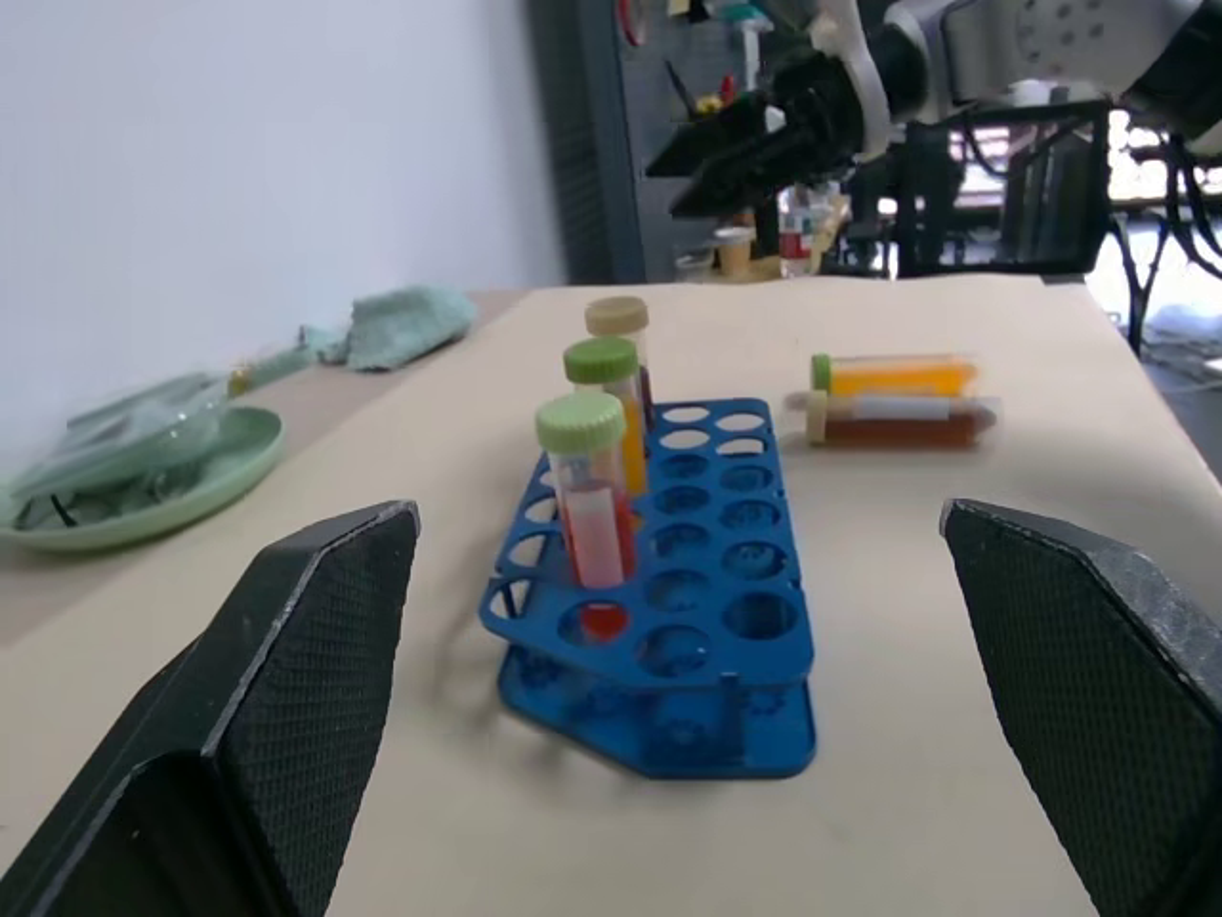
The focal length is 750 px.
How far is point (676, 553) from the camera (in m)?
0.331
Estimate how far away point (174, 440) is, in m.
0.507
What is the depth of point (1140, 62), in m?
0.348
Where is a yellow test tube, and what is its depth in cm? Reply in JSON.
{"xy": [930, 377], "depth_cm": 52.2}
